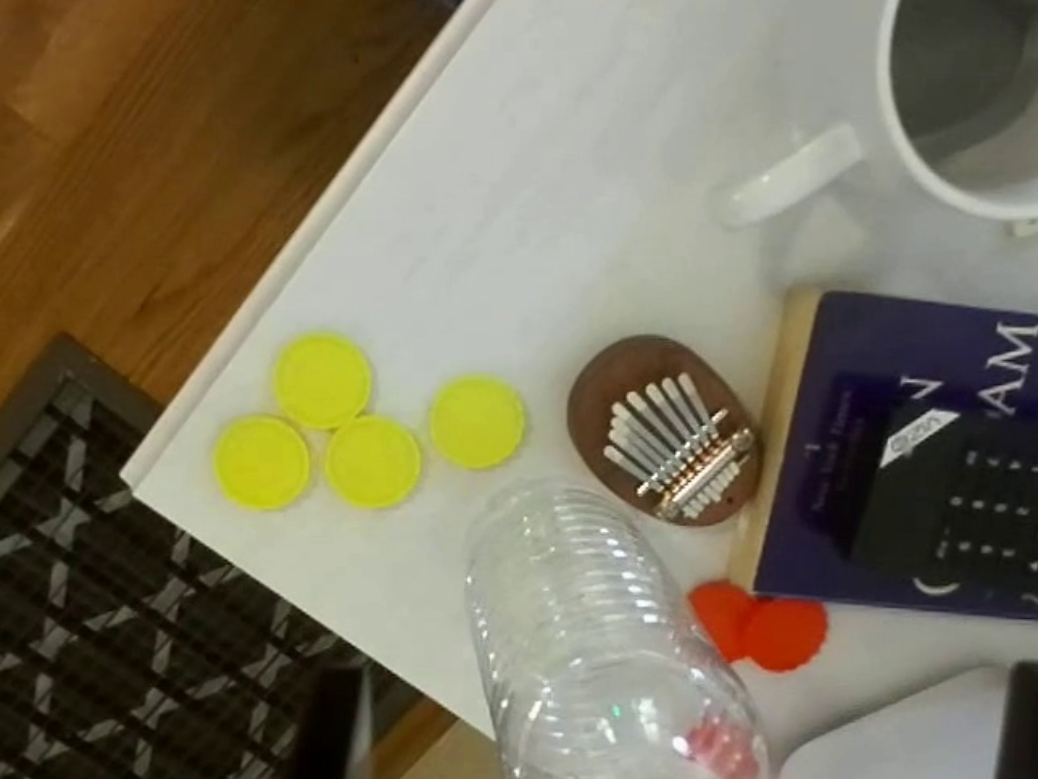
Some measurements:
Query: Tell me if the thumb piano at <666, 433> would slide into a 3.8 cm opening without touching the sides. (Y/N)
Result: N.
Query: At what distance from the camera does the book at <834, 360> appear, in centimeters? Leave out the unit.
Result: 37.3
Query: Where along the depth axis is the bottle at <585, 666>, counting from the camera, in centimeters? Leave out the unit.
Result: 27.1
